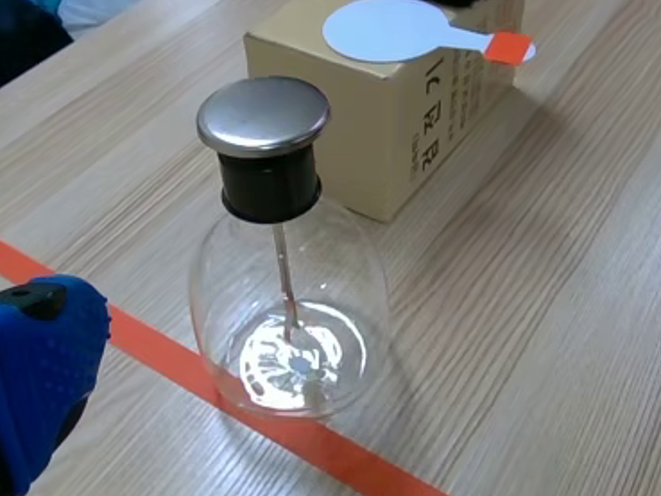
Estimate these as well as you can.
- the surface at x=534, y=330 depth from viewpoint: 36.9 centimetres
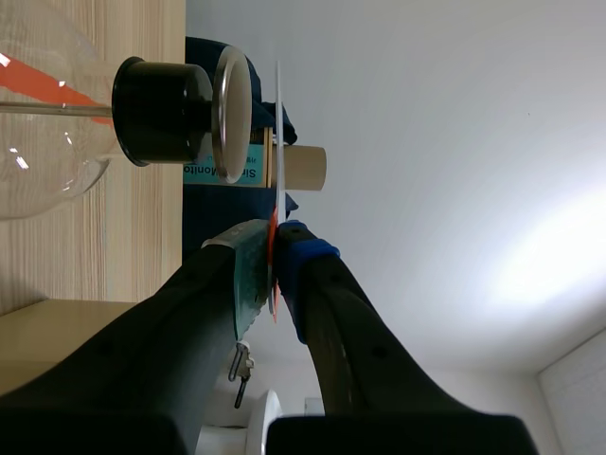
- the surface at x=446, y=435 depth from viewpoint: 4.2 centimetres
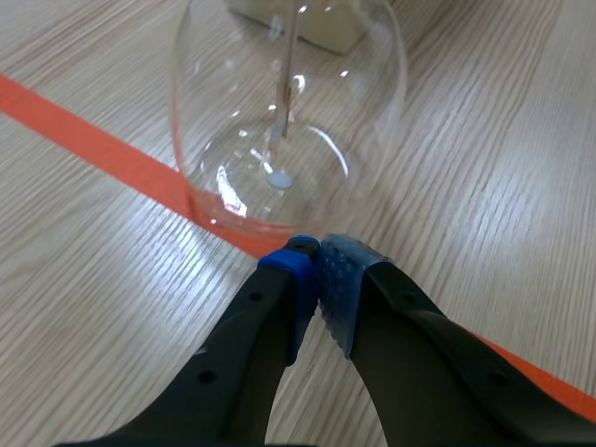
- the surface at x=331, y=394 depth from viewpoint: 15.5 centimetres
